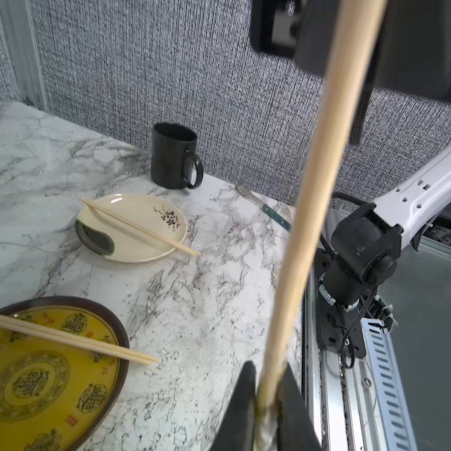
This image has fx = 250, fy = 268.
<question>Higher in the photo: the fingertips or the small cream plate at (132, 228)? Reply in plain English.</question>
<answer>In the photo, the small cream plate at (132, 228) appears higher than the fingertips.</answer>
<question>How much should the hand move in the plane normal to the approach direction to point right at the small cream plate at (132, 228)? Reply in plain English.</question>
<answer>Shift 0.19 metres left and 0.08 metres down.</answer>
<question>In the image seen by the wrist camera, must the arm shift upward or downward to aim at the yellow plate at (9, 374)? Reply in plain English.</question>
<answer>Down, in the camera frame.</answer>
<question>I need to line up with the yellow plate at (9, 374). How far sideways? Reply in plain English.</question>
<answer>Close to 0.22 metres left.</answer>
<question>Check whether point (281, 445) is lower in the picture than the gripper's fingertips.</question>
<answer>Yes.</answer>
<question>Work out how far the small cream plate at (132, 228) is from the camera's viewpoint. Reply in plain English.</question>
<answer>About 0.38 metres from the camera.</answer>
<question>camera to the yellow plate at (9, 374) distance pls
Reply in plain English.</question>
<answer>It's 0.22 metres away.</answer>
